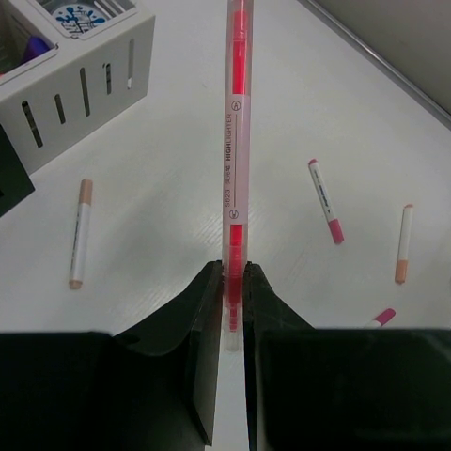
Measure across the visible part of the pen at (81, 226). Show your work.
True size ≈ 12.4 cm
Opposite edges: (75, 289), (87, 180)
Apparent size = √((87 - 75)² + (289 - 180)²) = 110 px
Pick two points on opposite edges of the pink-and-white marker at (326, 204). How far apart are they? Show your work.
True size ≈ 12.3 cm
Opposite edges: (311, 160), (340, 242)
Apparent size = √((340 - 311)² + (242 - 160)²) = 87 px
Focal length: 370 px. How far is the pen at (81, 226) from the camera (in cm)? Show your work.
Distance = focal length × true size / apparent size = 370 × 12.4 / 110 = 41.7 cm
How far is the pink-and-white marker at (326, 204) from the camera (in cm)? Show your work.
Distance = focal length × true size / apparent size = 370 × 12.3 / 87 = 52.3 cm
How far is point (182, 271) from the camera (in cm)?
42.2
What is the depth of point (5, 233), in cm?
37.9
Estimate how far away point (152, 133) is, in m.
0.47
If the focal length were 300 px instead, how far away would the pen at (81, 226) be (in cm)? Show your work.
Distance = focal length × true size / apparent size = 300 × 12.4 / 110 = 33.8 cm
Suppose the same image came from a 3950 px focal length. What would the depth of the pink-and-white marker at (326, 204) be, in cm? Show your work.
Distance = focal length × true size / apparent size = 3950 × 12.3 / 87 = 558.4 cm
